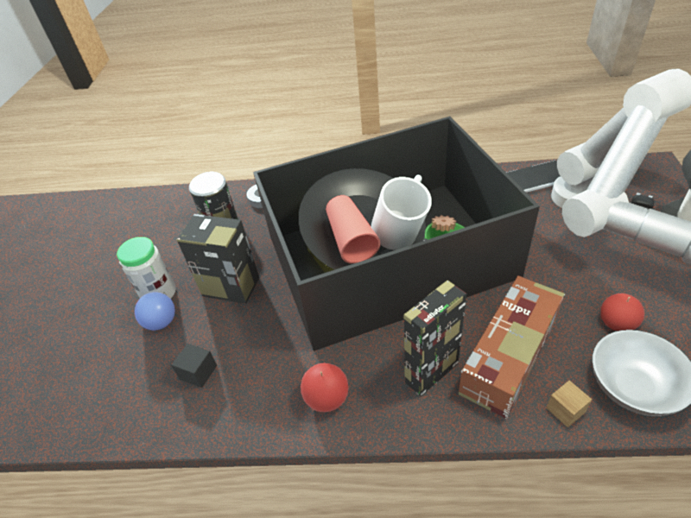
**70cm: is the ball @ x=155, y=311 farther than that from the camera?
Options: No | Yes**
Yes

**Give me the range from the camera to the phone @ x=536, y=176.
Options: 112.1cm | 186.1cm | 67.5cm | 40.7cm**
112.1cm

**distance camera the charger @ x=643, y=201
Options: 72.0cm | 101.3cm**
101.3cm

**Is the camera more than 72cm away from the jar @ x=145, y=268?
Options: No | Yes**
Yes

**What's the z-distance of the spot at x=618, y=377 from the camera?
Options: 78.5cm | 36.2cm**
78.5cm

